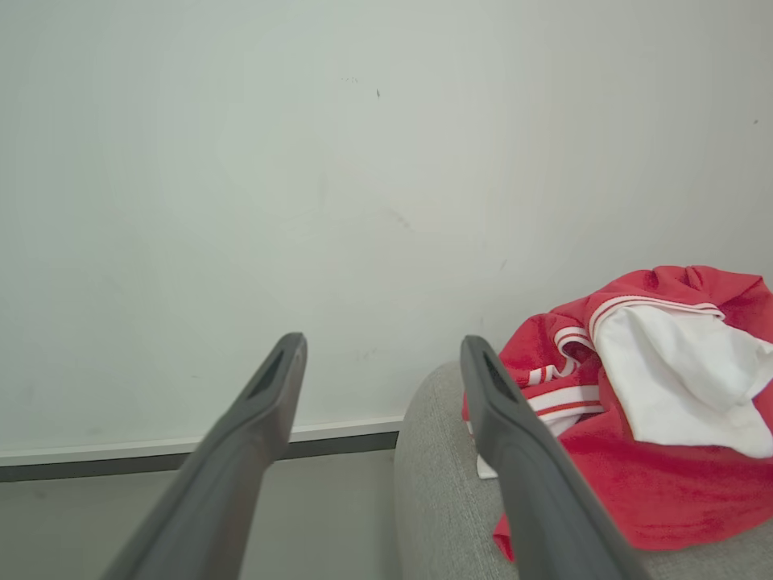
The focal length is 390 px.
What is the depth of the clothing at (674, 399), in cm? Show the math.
Real size ≈ 16.8 cm
Edges: (613, 282), (744, 530)
Apparent size = √((744 - 613)² + (530 - 282)²) = 280 px
Depth = focal length × real size / apparent size = 390 × 16.8 / 280 = 23.4 cm
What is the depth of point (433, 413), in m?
0.357
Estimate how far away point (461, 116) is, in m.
0.507
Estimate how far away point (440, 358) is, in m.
0.668
